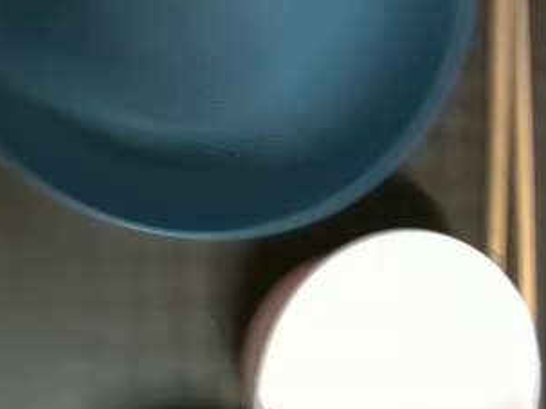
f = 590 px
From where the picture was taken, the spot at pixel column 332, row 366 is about 25 centimeters away.
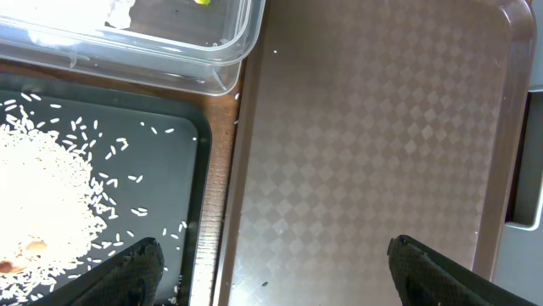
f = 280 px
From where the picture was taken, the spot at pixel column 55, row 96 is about 20 centimeters away.
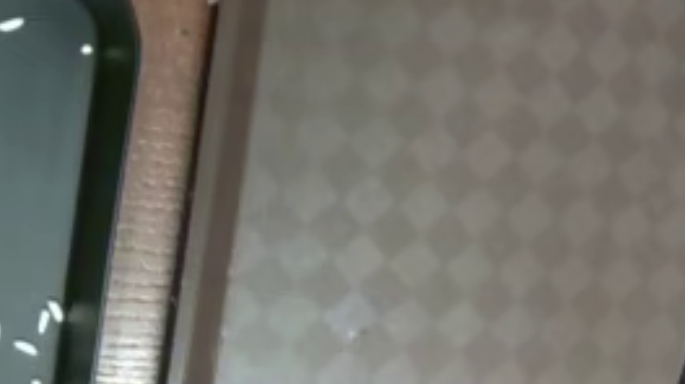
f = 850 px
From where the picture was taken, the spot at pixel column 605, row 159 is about 27 centimeters away.
